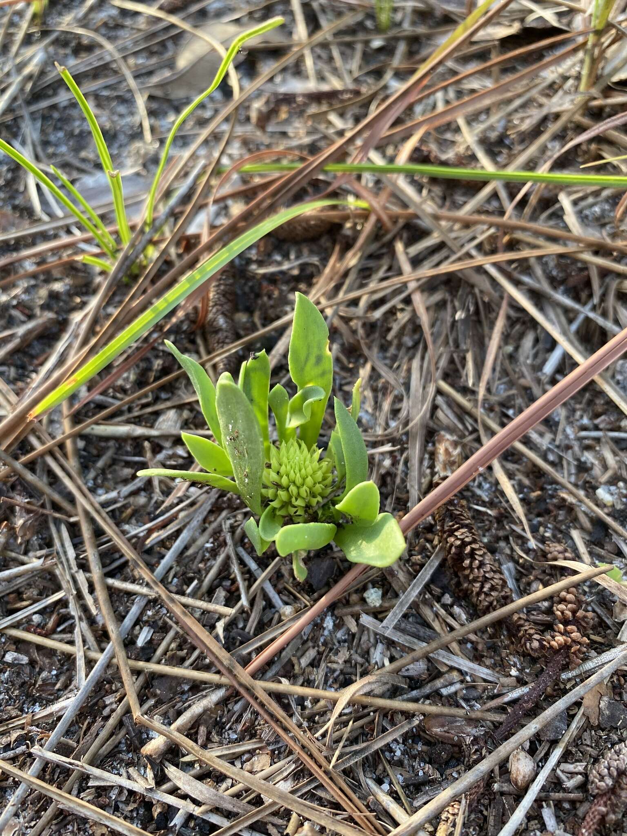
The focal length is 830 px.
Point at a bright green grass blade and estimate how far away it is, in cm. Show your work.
Position in the image: (175, 300)
Endpoints: (29, 415), (363, 202)
Span in the image = √((363 - 29)² + (415 - 202)²) = 396 px
Real span ≈ 10.0 cm
Depth = focal length × real span / span in the image = 830 × 10.0 / 396 = 21.0 cm
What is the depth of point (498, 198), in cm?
25.9
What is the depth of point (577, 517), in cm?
20.8
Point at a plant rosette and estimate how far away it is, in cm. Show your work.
Position in the image: (296, 459)
Endpoints: (170, 343), (354, 562)
Span in the image = √((354 - 170)² + (562 - 343)²) = 286 px
Real span ≈ 6.4 cm
Depth = focal length × real span / span in the image = 830 × 6.4 / 286 = 18.6 cm
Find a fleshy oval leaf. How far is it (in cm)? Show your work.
Position in the image: (241, 441)
Endpoints: (222, 374), (259, 515)
Span in the image = √((259 - 222)² + (515 - 374)²) = 146 px
Real span ≈ 3.0 cm
Depth = focal length × real span / span in the image = 830 × 3.0 / 146 = 17.1 cm
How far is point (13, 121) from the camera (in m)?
0.286
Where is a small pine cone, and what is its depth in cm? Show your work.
Position in the image: (471, 559)
Endpoints: (444, 503), (494, 608)
Span in the image = √((494 - 444)² + (608 - 503)²) = 116 px
Real span ≈ 2.7 cm
Depth = focal length × real span / span in the image = 830 × 2.7 / 116 = 19.3 cm
